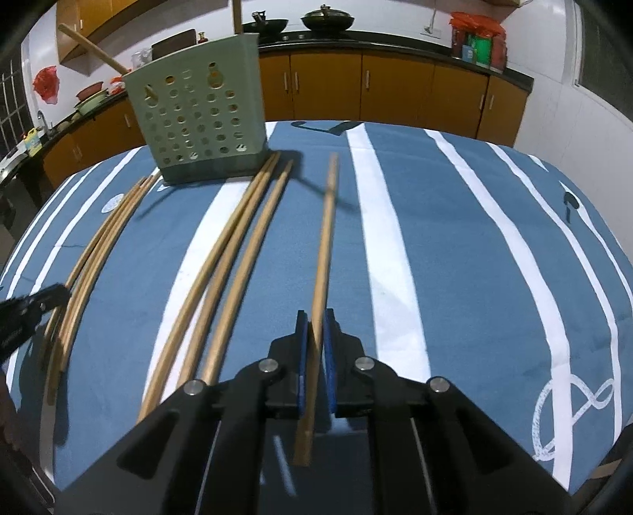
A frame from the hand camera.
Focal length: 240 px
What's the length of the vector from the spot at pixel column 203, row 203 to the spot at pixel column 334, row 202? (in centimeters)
12.1 centimeters.
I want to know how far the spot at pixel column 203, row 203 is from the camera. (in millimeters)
206 millimeters.
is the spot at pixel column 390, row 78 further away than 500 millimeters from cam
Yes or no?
Yes.
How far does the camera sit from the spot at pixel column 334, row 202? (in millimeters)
198 millimeters.
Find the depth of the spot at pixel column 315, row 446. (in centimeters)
8.9 centimeters.
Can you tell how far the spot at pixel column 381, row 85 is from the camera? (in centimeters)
104.5 centimeters.
